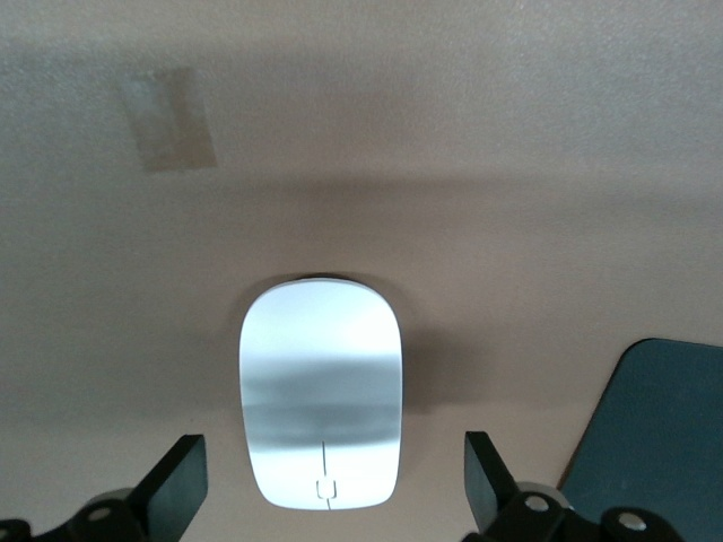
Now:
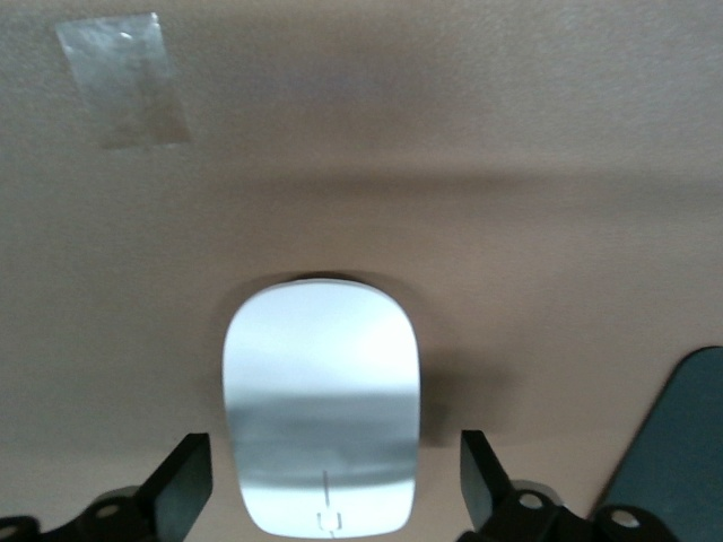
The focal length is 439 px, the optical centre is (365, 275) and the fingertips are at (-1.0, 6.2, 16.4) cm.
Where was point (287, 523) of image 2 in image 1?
[290, 492]
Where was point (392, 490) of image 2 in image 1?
[381, 456]
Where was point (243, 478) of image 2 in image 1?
[253, 447]
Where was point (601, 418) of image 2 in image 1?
[561, 400]
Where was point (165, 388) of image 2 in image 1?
[186, 371]
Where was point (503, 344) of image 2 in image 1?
[473, 334]
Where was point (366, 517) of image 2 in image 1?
[359, 486]
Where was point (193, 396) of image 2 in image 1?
[210, 378]
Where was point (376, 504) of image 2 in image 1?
[367, 471]
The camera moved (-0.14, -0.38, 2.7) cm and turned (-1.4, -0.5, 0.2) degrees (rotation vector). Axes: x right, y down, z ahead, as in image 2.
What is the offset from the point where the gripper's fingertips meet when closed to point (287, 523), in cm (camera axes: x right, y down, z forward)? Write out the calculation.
Same point in image 1: (290, 492)
Lens distortion: small
With the camera's turn undone = (290, 492) rotated by (1.4, 0.5, -0.2) degrees = (296, 479)
Parallax in y = 479 - 523 = -44 px
Pixels from centre = 479 - 275 = 204 px
Depth = (focal length * move down - pixels from centre * move ahead) / parallax = (439 * (-0.38) - 204 * 2.7) / (-44) = (-166.82 - 550.8) / (-44) = -717.62 / (-44) = 16.3 cm
Right of the camera = (x - centre x) * depth / focal length = (287 - 365) * 16.3 / 439 = -2.9 cm
Down from the camera = (y - centre y) * depth / focal length = (523 - 275) * 16.3 / 439 = 9.2 cm
From the fingertips = (right, down, depth) - fingertips = (-2.9, 9.2, 16.3) - (-1.0, 6.2, 16.4) = (-1.9, 3.0, -0.1) cm
Between the fingers? no
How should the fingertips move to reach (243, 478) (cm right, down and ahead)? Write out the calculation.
Same point in image 1: (253, 447)
Lens distortion: small
With the camera's turn undone = (253, 447) rotated by (1.4, 0.5, -0.2) degrees = (259, 435)
Parallax in y = 435 - 478 = -43 px
Pixels from centre = 435 - 275 = 160 px
Depth = (focal length * move down - pixels from centre * move ahead) / parallax = (439 * (-0.38) - 160 * 2.7) / (-43) = (-166.82 - 432) / (-43) = -598.82 / (-43) = 13.9 cm
Right of the camera = (x - centre x) * depth / focal length = (243 - 365) * 13.9 / 439 = -3.9 cm
Down from the camera = (y - centre y) * depth / focal length = (478 - 275) * 13.9 / 439 = 6.4 cm
From the fingertips = (right, down, depth) - fingertips = (-3.9, 6.4, 13.9) - (-1.0, 6.2, 16.4) = (-2.9, 0.2, -2.5) cm
Between the fingers? maybe
